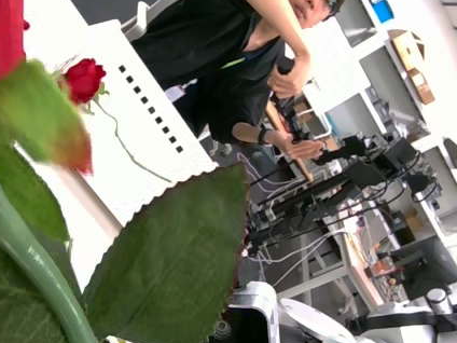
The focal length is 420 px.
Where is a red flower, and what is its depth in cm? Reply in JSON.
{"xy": [84, 81], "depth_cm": 71.5}
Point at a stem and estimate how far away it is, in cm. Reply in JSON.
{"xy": [116, 131], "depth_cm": 84.3}
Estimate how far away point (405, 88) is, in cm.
454.5
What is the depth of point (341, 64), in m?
3.222
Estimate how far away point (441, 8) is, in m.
4.435
